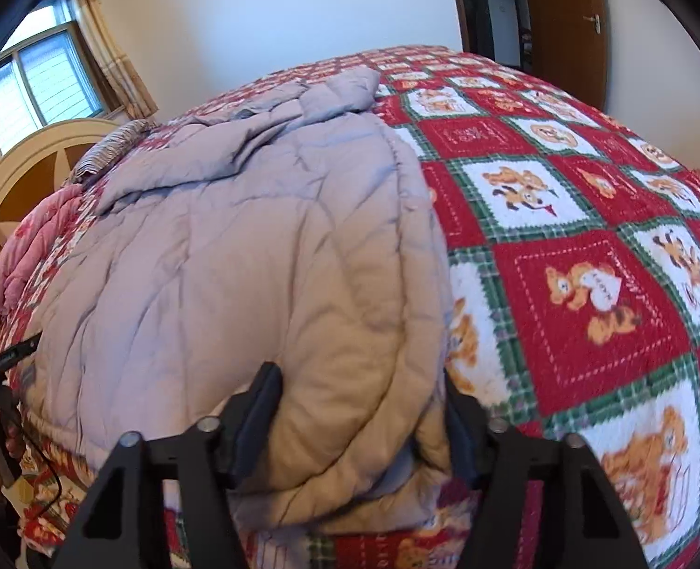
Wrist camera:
The camera's distance to point (302, 170) comes out to one hundred ninety-nine millimetres.
Looking at point (398, 98) and point (521, 190), the camera sits closer to point (521, 190).
The camera sees point (420, 162) at a depth of two hundred fourteen millimetres.
The Euclidean distance from point (521, 190) to point (302, 170) measures one hundred sixty-one millimetres.
